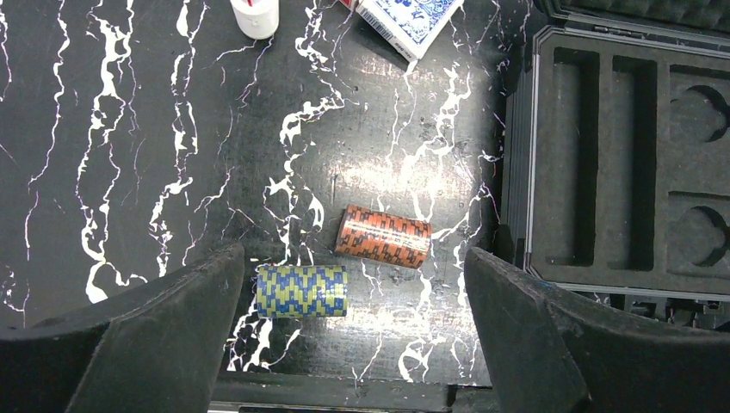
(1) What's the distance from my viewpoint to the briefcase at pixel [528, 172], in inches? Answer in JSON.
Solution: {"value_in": 11.2}
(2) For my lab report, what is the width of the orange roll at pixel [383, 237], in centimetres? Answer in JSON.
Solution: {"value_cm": 3.7}
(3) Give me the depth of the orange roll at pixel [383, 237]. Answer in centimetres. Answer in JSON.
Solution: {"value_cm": 28.0}
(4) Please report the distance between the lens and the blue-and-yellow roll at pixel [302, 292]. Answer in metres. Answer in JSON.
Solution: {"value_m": 0.270}
